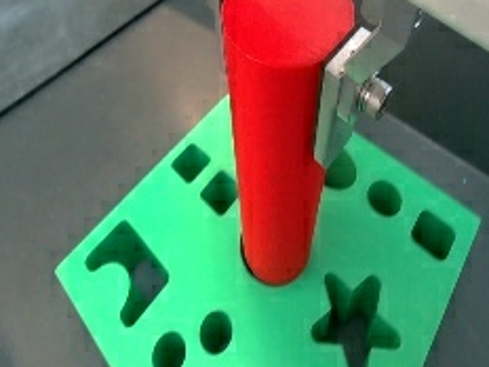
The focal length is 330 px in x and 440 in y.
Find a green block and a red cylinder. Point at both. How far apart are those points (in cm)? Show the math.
Green block: at (205, 319), depth ≈ 22.2 cm
Red cylinder: at (281, 20), depth ≈ 12.0 cm
Gap across the image ≈ 12.6 cm
Depth gap = 22.2 - 12.0 = 10.2 cm
Total distance = √(gap across the image² + depth gap²) = √(12.6² + 10.2²) = 16.2 cm
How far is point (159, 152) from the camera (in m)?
0.361
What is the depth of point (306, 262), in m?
0.230
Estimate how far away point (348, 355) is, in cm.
24.7
